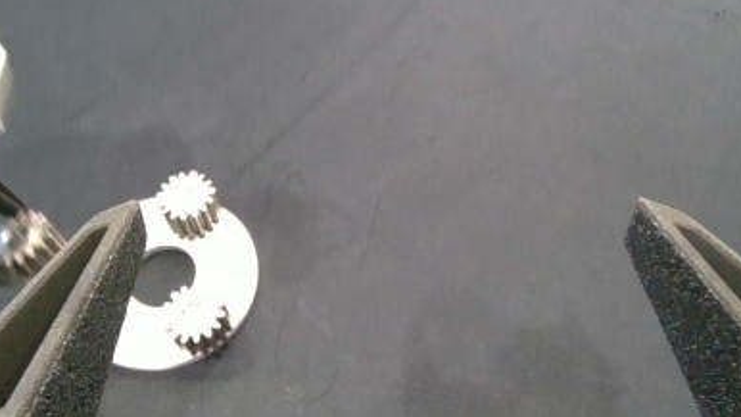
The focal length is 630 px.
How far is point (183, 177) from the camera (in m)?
0.441
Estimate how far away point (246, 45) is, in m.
0.566
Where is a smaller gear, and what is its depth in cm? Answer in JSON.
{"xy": [187, 198], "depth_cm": 43.3}
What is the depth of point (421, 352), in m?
0.418
